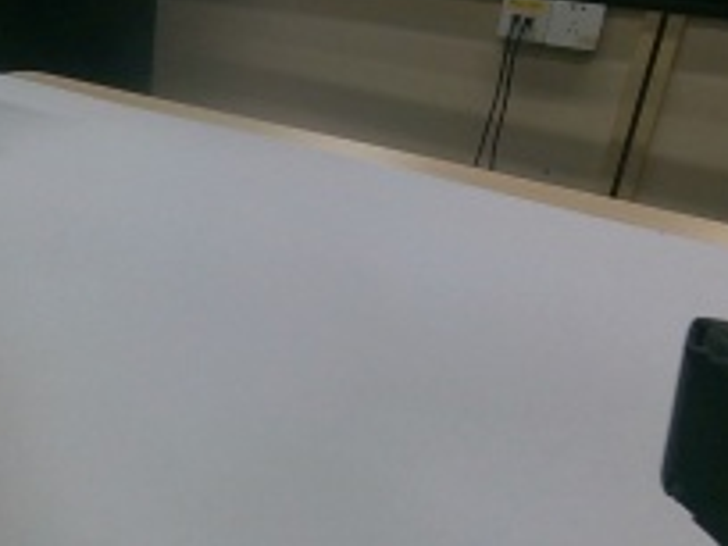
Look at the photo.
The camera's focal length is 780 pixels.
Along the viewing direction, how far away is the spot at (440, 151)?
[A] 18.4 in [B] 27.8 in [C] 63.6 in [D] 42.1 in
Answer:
C
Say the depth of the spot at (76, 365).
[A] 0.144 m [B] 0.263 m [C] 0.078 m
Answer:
B
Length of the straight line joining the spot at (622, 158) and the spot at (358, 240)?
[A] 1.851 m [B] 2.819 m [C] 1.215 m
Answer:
C
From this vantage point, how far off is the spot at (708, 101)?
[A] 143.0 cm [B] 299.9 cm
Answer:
A
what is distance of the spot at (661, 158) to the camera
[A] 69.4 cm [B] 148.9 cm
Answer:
B
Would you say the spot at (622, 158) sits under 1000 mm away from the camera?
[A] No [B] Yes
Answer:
A
